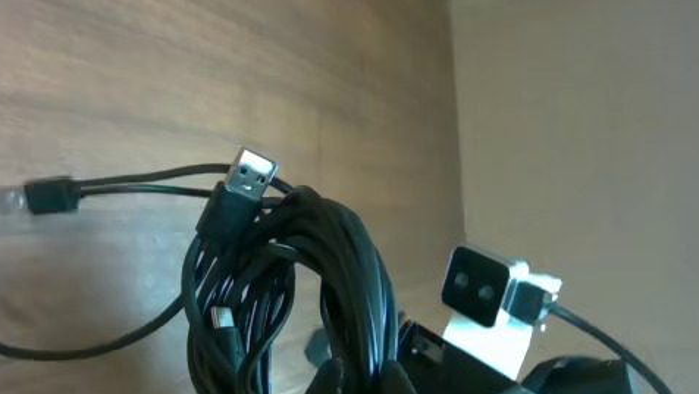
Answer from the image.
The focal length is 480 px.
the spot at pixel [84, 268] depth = 10.8 inches
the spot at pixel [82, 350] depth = 10.6 inches
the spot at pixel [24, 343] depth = 9.7 inches
